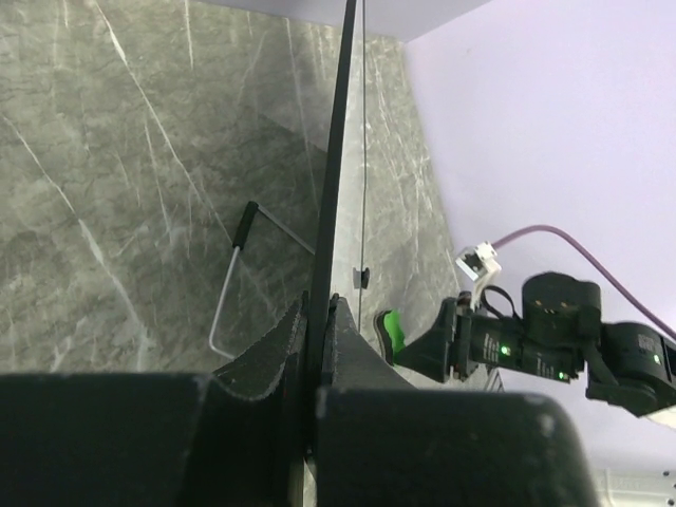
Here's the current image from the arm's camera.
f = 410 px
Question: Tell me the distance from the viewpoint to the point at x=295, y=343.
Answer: 0.097 m

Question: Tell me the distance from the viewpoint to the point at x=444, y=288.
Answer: 0.754 m

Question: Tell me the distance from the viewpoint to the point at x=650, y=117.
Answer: 0.640 m

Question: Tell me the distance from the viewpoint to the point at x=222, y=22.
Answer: 0.406 m

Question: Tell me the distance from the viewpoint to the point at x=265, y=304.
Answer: 0.403 m

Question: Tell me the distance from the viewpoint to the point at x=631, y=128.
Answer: 0.657 m

